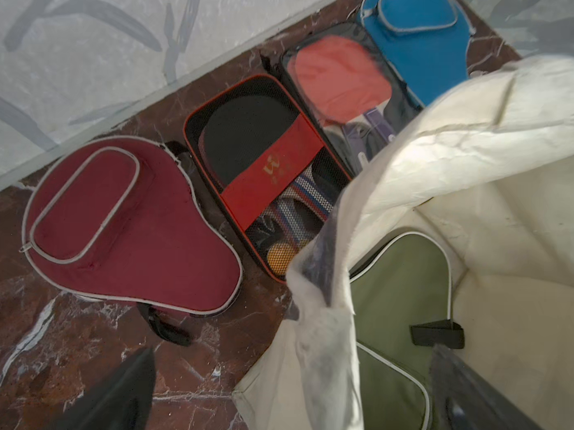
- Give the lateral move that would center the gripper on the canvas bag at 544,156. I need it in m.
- 0.150 m to the right to line up with the canvas bag at 544,156.
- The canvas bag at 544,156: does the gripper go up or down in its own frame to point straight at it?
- For pointing at the canvas bag at 544,156, the required vertical shift in the tool frame is up.
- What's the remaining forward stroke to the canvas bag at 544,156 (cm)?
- It's 9.6 cm.
